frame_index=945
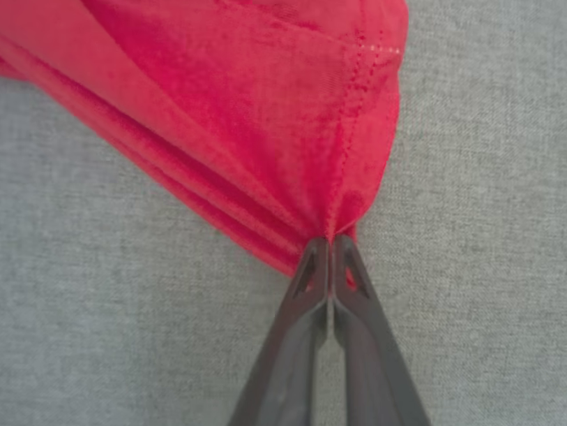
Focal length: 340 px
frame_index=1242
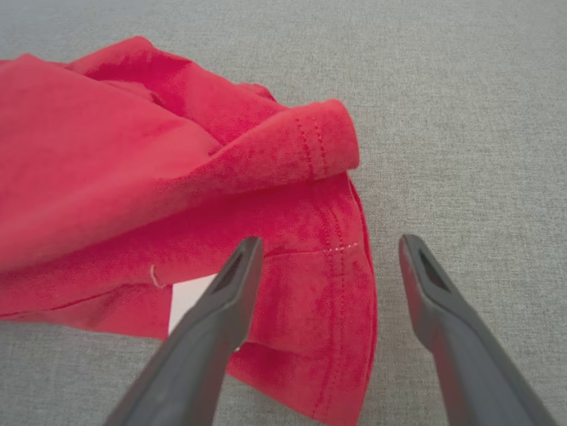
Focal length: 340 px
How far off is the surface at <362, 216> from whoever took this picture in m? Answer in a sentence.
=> It's about 0.153 m away.
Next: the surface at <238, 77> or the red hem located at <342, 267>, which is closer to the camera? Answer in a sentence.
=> It looks like the red hem located at <342, 267> is nearer.
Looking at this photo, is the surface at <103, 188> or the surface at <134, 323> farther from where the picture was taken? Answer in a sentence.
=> The surface at <134, 323> is farther.
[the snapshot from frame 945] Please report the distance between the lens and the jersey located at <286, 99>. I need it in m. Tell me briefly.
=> Around 0.110 m.
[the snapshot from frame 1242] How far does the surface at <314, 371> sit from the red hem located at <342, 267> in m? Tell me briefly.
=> Just about 0.044 m.
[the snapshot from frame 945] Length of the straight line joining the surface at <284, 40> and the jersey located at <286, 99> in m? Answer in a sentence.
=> That's roughly 0.018 m.
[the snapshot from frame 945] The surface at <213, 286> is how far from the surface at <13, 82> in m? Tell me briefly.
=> About 0.085 m, straight-line.
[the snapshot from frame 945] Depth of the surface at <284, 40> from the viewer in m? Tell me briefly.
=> Estimated at 0.110 m.
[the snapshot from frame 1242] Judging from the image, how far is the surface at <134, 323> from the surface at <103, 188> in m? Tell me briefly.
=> Approximately 0.063 m.
